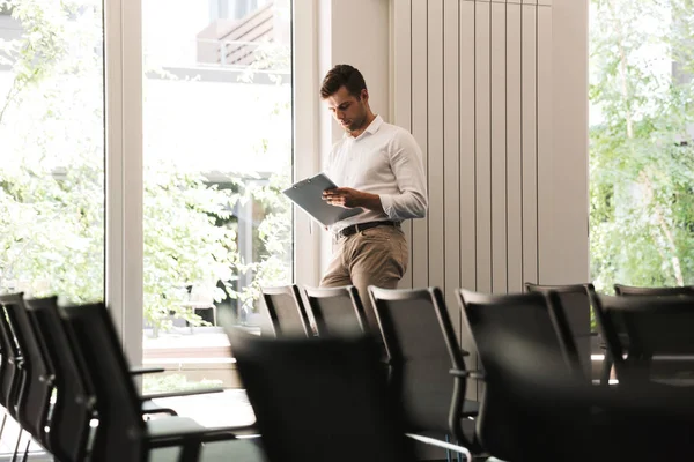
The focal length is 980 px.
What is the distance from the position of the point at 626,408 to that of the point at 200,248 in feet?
13.7

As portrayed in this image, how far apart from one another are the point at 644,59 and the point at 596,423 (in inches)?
216

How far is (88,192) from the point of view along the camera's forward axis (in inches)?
203

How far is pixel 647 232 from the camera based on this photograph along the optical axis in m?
6.65

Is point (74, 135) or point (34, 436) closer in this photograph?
point (34, 436)

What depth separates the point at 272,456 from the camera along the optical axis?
1.41 meters

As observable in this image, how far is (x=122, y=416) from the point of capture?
2.36m

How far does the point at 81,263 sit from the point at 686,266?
3988mm

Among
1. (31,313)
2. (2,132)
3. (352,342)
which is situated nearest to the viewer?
(352,342)

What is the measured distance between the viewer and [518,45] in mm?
5586

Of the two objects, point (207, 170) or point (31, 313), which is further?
point (207, 170)

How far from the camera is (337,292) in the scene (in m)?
3.17

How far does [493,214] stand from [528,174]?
321mm

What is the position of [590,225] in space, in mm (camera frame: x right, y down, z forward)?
(1573, -34, 6359)

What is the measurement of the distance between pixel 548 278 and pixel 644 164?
5.02 ft

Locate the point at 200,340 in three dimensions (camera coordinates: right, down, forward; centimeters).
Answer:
(-80, 59, 535)

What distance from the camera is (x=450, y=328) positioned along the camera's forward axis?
9.11 ft

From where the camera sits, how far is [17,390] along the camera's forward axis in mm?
3432

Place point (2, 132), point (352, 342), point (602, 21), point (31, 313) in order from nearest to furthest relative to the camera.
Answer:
1. point (352, 342)
2. point (31, 313)
3. point (2, 132)
4. point (602, 21)

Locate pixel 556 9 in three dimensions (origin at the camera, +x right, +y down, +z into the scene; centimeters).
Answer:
(123, -130, 575)

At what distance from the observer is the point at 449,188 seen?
17.9 ft

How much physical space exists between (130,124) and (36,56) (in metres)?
0.61

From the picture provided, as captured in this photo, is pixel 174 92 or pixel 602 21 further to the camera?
pixel 602 21
